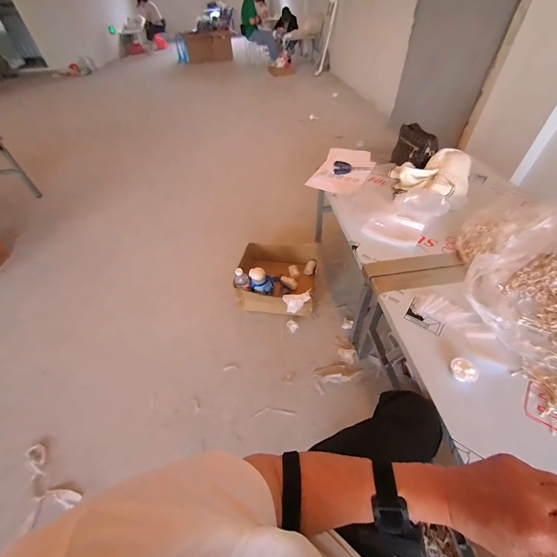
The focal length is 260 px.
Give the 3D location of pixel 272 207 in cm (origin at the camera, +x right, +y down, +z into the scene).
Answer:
(-4.0, -46.9, 174.6)

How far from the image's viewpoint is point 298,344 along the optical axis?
117.3cm

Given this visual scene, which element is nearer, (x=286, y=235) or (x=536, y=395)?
(x=536, y=395)

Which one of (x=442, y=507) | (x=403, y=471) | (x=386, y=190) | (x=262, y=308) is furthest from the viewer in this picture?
(x=262, y=308)

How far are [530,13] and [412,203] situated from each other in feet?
4.425

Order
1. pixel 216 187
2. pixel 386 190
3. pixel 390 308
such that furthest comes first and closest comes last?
pixel 216 187
pixel 386 190
pixel 390 308

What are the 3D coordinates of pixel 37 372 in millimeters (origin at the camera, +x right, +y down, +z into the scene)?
(-1114, 436, 1223)

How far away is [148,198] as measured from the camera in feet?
5.341

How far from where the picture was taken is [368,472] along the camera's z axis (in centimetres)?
30.4

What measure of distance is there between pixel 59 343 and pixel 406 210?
1.643m

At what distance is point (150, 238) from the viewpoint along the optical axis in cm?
154.2

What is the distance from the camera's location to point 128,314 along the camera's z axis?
1446 millimetres

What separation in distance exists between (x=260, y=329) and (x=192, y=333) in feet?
2.160

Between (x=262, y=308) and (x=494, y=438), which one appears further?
(x=262, y=308)

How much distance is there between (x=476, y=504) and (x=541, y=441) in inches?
17.22

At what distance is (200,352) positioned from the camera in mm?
1708

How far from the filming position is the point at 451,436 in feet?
1.826

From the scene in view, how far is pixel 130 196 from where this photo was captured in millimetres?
1646

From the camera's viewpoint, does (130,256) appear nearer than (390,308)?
No

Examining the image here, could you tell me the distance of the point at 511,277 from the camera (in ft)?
2.547

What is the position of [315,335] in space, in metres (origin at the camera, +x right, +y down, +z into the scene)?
(0.165, 0.255, 1.177)

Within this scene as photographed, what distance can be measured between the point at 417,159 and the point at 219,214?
44.66 inches

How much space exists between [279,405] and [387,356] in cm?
44.7
